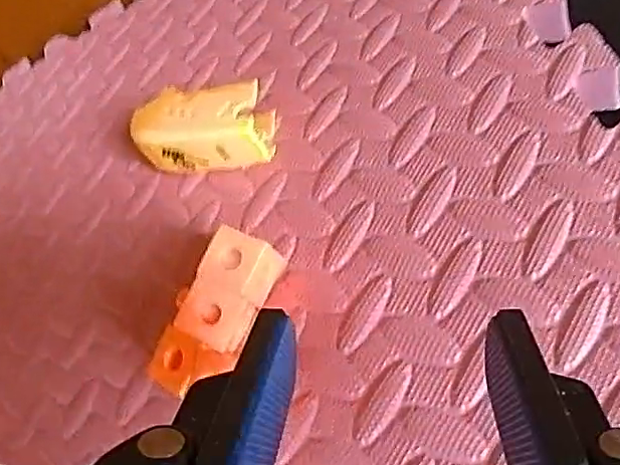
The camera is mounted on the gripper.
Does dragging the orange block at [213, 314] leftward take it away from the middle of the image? yes
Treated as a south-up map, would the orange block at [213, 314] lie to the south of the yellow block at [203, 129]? no
